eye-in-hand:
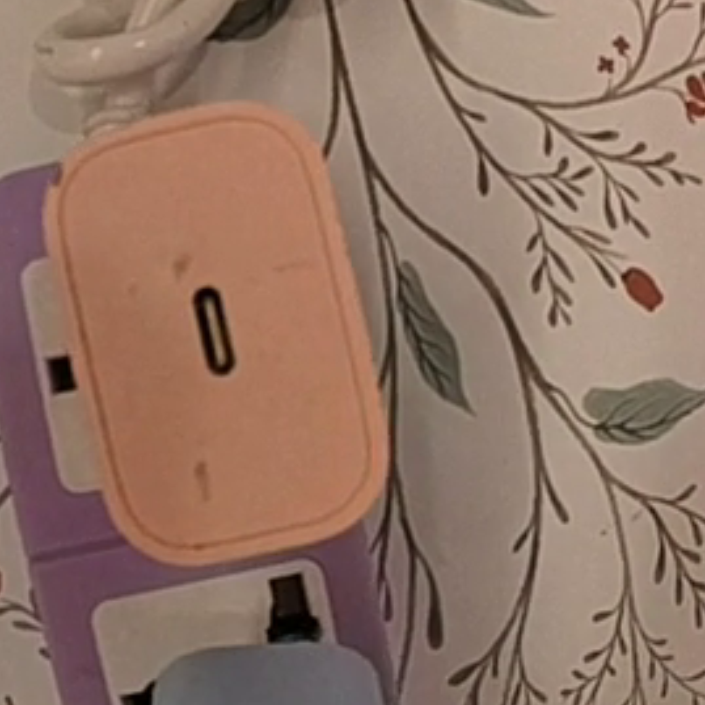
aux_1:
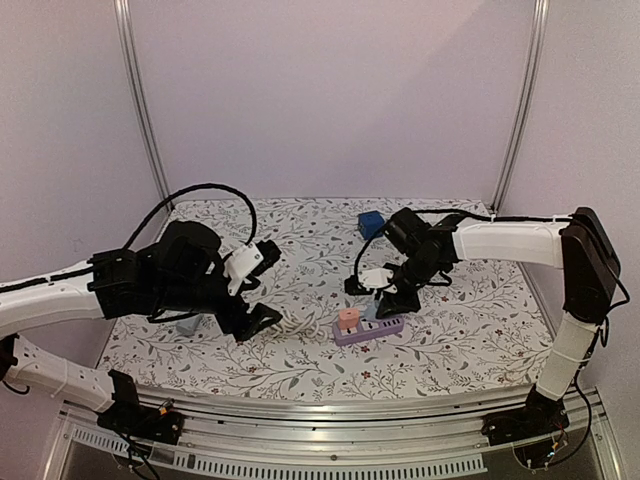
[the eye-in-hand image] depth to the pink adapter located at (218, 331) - 8.2 centimetres
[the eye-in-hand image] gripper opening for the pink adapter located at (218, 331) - 2.7 centimetres
